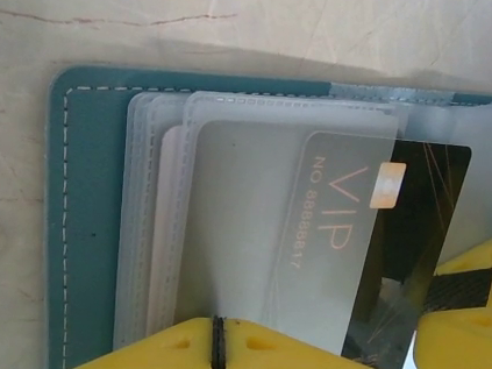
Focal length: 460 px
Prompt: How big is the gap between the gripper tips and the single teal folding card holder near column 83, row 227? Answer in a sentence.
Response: The Euclidean distance from the gripper fingertips to the single teal folding card holder near column 83, row 227 is 3.6 cm.

